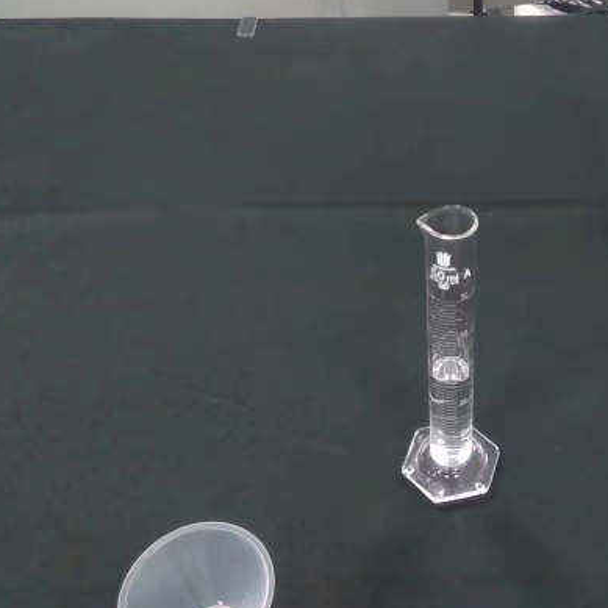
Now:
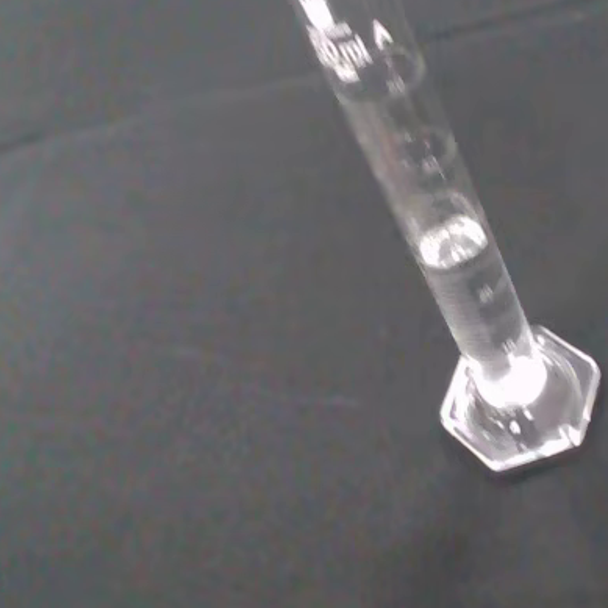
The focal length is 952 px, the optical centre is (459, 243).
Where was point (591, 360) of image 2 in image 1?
[496, 446]
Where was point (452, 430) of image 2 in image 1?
[408, 476]
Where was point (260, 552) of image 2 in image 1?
[283, 534]
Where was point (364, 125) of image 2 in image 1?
[439, 309]
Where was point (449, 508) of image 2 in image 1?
[405, 522]
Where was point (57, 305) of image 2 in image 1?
[107, 346]
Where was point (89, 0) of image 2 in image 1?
[100, 94]
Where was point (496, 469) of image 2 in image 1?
[435, 502]
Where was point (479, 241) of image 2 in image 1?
[466, 371]
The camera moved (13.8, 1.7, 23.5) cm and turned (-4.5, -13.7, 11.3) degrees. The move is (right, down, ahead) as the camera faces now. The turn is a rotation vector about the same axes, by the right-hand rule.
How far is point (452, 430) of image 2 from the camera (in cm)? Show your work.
Same point in image 1: (408, 476)
Lens distortion: small
Corrected for the turn = (408, 476) rotated by (4.5, 13.7, -11.3) degrees = (675, 385)
Disparity in x = 675 - 452 = 223 px
Pixels from centre = 675 - 459 = 216 px
Depth = (focal length * move right - pixels from centre * move ahead) / disparity = (952 * 13.8 - 216 * 23.5) / 223 = (13137.6 - 5076) / 223 = 8061.6 / 223 = 36.2 cm
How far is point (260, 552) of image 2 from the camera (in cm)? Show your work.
Same point in image 1: (283, 534)
Lens distortion: small
Corrected for the turn = (283, 534) rotated by (4.5, 13.7, -11.3) degrees = (564, 458)
Disparity in x = 564 - 260 = 304 px
Pixels from centre = 564 - 459 = 105 px
Depth = (focal length * move right - pixels from centre * move ahead) / disparity = (952 * 13.8 - 105 * 23.5) / 304 = (13137.6 - 2467.5) / 304 = 10670.1 / 304 = 35.1 cm
